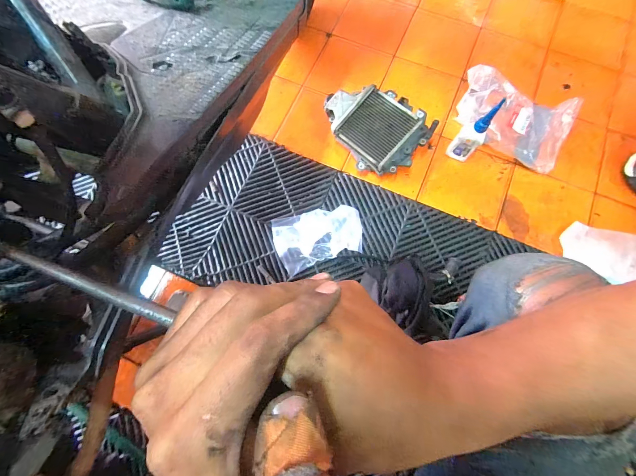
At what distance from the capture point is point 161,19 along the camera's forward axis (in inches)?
14.00

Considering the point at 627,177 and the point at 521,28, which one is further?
the point at 521,28

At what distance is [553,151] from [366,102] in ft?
1.598

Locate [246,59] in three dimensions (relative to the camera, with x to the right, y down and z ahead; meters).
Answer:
(-0.084, -0.211, 0.316)

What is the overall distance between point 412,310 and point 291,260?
281mm

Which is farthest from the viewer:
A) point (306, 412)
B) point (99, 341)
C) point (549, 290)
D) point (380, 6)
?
point (380, 6)

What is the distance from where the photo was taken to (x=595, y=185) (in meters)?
0.666

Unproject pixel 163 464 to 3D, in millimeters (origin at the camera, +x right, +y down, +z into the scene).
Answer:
(-48, 70, 83)

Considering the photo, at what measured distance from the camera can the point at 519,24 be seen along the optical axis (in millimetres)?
786

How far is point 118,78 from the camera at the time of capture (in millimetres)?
261

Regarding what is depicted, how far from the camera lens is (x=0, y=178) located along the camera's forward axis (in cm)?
22.5

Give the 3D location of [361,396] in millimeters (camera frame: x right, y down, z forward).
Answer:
(18, 65, 110)

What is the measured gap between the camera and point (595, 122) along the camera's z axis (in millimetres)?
709

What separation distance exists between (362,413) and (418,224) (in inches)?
23.73

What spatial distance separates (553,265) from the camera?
0.737 feet

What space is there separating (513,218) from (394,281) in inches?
14.49

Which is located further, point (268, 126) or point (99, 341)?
point (268, 126)

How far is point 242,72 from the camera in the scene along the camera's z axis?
30.0cm

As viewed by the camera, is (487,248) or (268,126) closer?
(487,248)

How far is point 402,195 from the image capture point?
2.212ft

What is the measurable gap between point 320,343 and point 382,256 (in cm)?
55.0

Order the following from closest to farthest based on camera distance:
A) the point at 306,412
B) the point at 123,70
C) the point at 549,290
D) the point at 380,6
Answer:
the point at 306,412, the point at 549,290, the point at 123,70, the point at 380,6

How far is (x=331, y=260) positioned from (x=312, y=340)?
529mm
